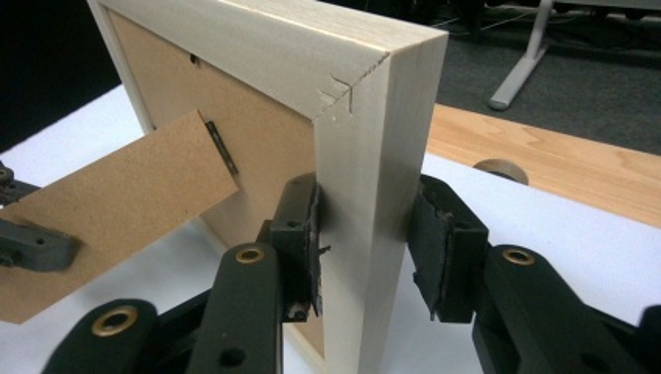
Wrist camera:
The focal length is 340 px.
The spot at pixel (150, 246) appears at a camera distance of 29.8 centimeters.
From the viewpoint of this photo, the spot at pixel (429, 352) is 20.6 centimeters away.
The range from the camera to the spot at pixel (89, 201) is 17.4 centimeters.
